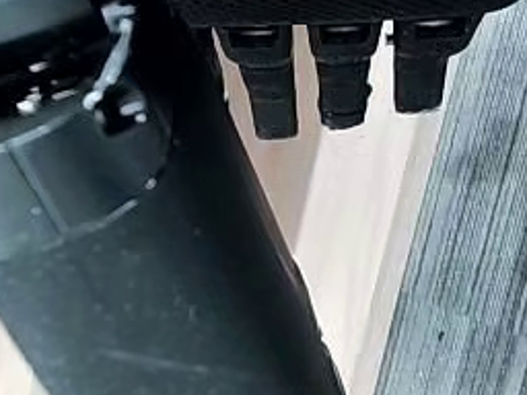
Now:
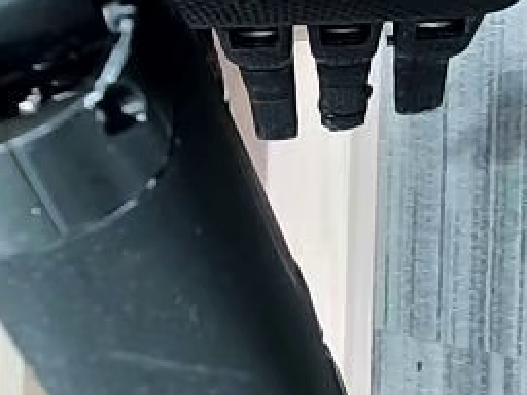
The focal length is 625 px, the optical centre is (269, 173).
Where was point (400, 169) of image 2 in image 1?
[463, 135]
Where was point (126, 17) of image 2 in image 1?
on the gripper
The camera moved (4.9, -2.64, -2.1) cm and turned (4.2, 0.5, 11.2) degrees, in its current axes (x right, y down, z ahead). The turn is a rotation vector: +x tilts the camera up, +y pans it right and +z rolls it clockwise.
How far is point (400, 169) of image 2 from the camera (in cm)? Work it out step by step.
Same point in image 1: (463, 135)
Lens distortion: small
With the camera's turn undone = (463, 135) rotated by (-4.2, -0.5, -11.2) degrees = (450, 144)
Parallax in x = 450 − 400 = 50 px
Pixels from centre = 450 − 269 = 181 px
Depth = (focal length × move right − pixels from centre × move ahead) ÷ parallax = (625 × 4.9 − 181 × (-2.1)) ÷ 50 = (3062.5 − (-380.1)) ÷ 50 = 3442.6 ÷ 50 = 68.9 cm
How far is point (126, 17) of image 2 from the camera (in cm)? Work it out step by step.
Same point in image 1: it moves with the camera, so can't triangulate
Depth ≈ 6.2 cm
